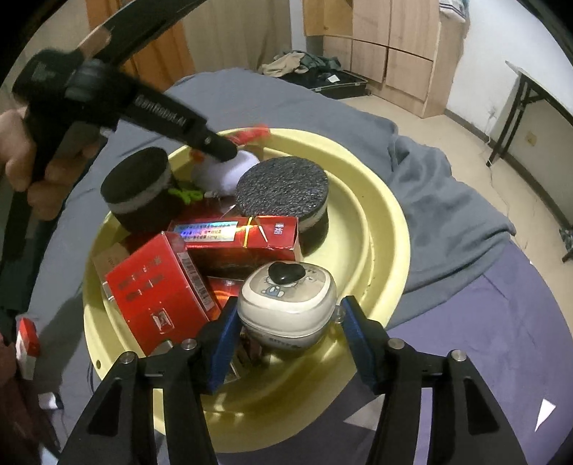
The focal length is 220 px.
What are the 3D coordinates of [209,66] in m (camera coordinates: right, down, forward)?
(-0.605, -1.326, 1.340)

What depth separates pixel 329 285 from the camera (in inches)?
4.16

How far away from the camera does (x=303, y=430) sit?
0.427 feet

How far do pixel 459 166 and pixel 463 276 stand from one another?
135.4 centimetres

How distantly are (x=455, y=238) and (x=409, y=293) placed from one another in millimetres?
93

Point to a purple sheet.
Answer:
[487, 322]

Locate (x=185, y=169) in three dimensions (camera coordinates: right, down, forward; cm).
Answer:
(-13.3, -8.5, 26.7)

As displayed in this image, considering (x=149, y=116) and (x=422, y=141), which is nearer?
(x=149, y=116)

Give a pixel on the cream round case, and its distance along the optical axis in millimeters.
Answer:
[288,304], 95 millimeters

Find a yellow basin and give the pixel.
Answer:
(379, 221)

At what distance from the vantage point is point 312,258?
19.1cm

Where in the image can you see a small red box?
(27, 340)

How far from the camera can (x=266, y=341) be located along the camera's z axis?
0.321ft

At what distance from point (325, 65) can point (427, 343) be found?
6.225 feet

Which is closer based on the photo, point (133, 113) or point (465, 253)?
point (133, 113)

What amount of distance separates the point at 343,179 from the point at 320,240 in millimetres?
67

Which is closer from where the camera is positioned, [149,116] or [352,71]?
[149,116]

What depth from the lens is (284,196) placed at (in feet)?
0.59

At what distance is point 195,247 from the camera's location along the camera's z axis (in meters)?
0.15

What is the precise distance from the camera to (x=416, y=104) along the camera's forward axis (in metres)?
1.32

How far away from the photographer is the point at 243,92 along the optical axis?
18.30 inches
